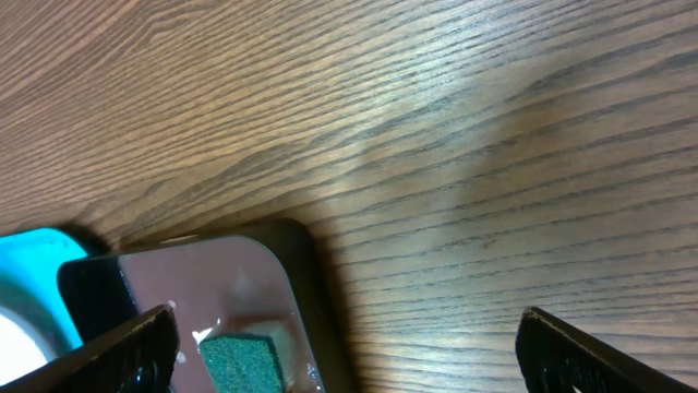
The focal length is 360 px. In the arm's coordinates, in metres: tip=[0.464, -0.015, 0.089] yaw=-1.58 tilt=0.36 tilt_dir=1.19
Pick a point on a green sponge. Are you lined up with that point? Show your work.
Green sponge: at (241, 359)
Going straight down, the gripper lands at: (407, 211)
Error right in the image ~ -0.088 m
Error up in the image ~ -0.094 m
Image right, in the arm's axes = (cos(yaw), sin(yaw)) = (cos(-1.58), sin(-1.58)) = (-0.009, -1.000)
Image up, in the arm's axes = (-sin(yaw), cos(yaw)) = (1.000, -0.009)
Move = error right * image right + error up * image up = -0.088 * (-0.009, -1.000) + (-0.094) * (1.000, -0.009) = (-0.093, 0.089) m
Target = tip + move = (0.464, -0.015) + (-0.093, 0.089) = (0.371, 0.074) m
Length of the move = sqrt((-0.093)**2 + 0.089**2) = 0.129 m
Lined up (within 0.02 m)? 0.129 >= 0.02, so no
